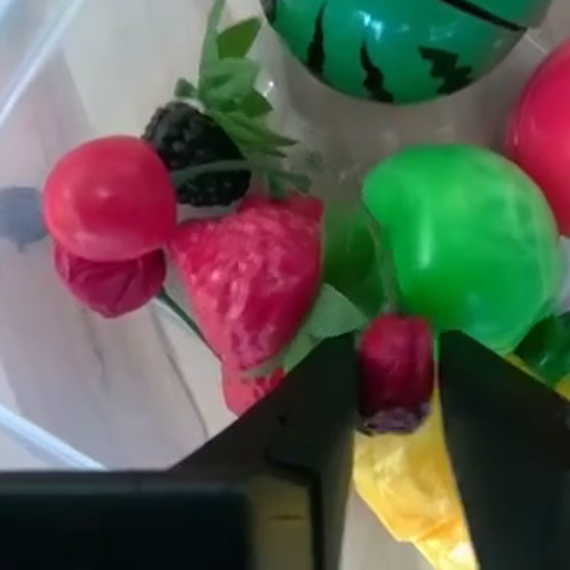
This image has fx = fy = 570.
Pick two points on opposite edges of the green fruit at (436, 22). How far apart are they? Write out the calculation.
Physical span ≈ 5.2 cm
Edges: (271, 22), (537, 22)
Span in the image = 537 − 271 = 266 px
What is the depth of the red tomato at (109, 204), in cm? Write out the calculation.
Physical span ≈ 2.4 cm
Edges: (109, 136), (109, 260)
Span in the image = 260 − 136 = 124 px
Depth = focal length × physical span / span in the image = 570 × 2.4 / 124 = 11.0 cm
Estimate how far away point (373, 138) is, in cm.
15.1
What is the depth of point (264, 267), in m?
0.110
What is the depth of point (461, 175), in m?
0.112
